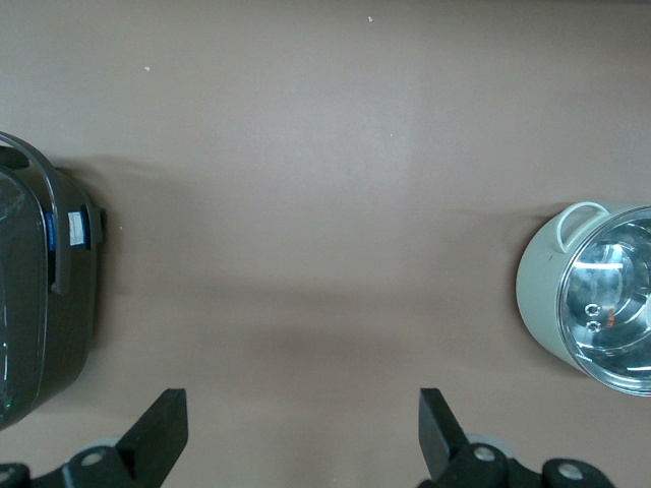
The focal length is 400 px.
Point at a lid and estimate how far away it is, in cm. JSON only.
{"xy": [604, 290], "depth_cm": 56.2}
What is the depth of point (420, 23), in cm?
57.3
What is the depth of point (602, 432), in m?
0.63
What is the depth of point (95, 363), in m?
0.64
